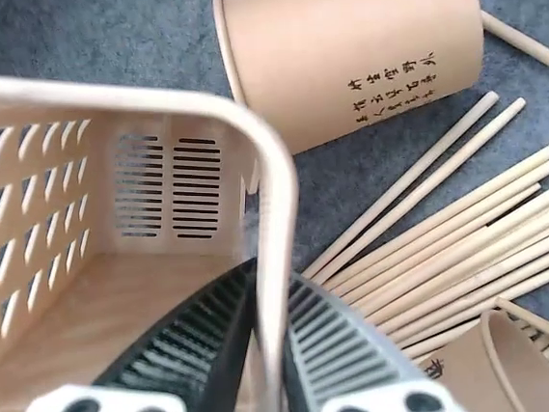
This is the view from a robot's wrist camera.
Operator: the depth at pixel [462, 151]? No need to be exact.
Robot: 20 centimetres from the camera.
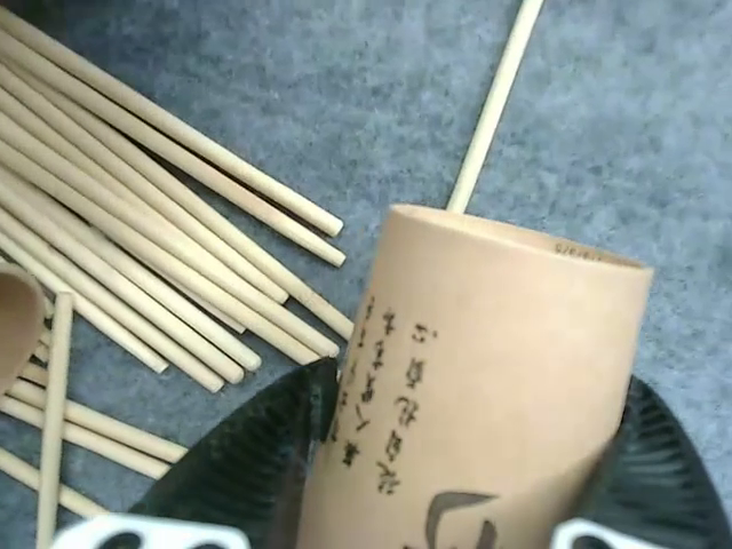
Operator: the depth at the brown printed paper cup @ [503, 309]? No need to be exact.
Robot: 8 centimetres from the camera.
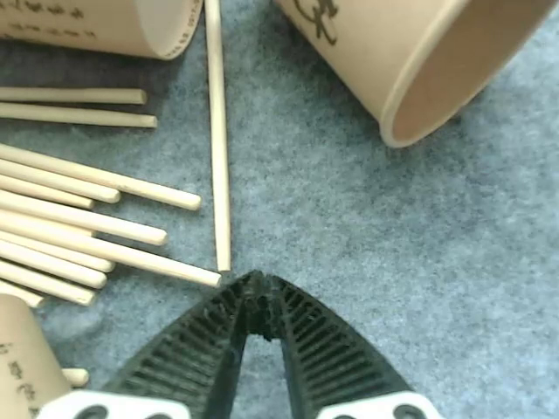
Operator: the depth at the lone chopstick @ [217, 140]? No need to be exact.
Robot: 14 centimetres from the camera.
